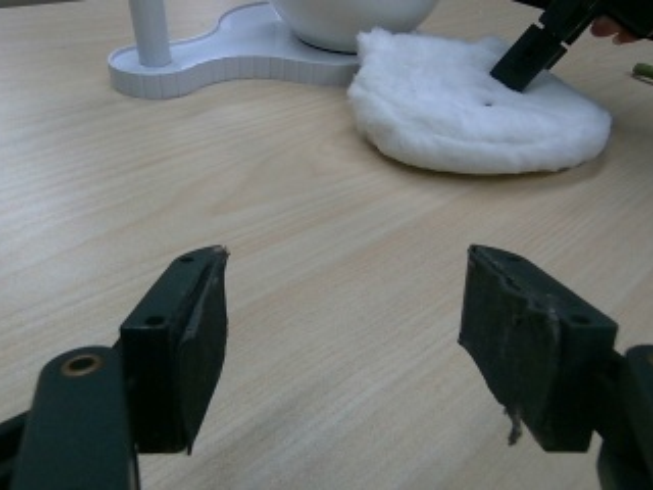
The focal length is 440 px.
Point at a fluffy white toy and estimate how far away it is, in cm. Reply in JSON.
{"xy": [441, 117], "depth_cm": 22.2}
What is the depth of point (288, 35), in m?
0.335
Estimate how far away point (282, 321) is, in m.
0.152
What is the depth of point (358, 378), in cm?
13.8
